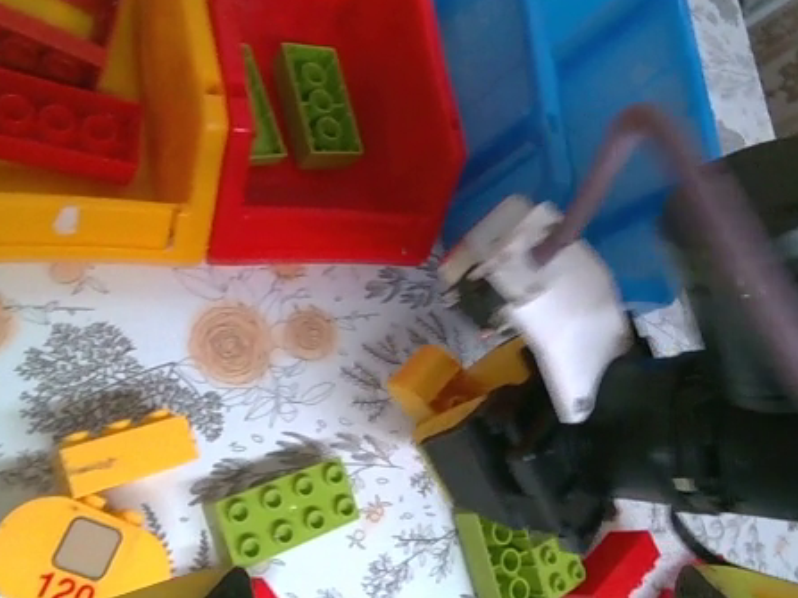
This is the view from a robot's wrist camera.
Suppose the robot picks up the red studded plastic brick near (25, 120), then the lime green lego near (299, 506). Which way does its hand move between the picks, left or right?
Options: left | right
right
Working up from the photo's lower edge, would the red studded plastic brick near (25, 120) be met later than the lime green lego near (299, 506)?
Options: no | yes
yes
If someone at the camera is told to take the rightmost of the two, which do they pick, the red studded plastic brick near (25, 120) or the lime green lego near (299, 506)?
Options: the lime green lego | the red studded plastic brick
the lime green lego
